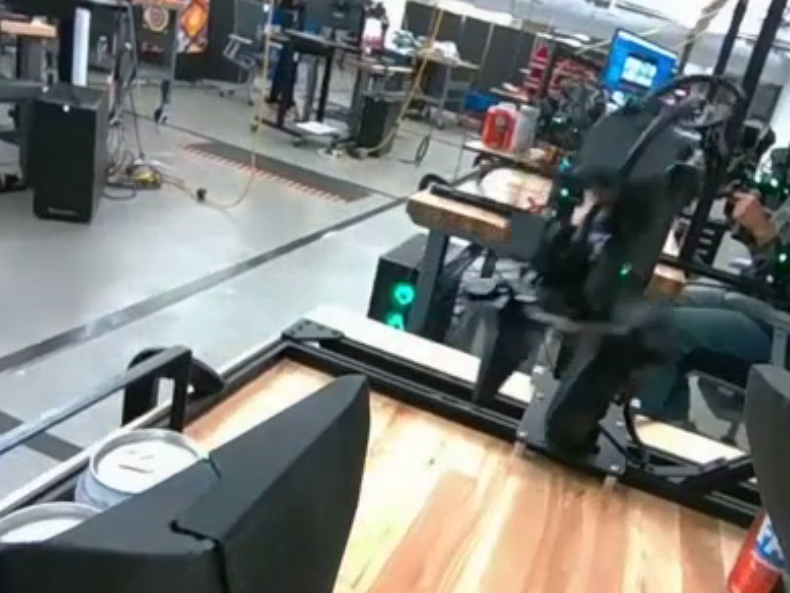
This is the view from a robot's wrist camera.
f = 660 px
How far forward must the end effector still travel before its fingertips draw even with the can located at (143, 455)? 20.4 centimetres ahead.
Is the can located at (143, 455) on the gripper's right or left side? That's left.
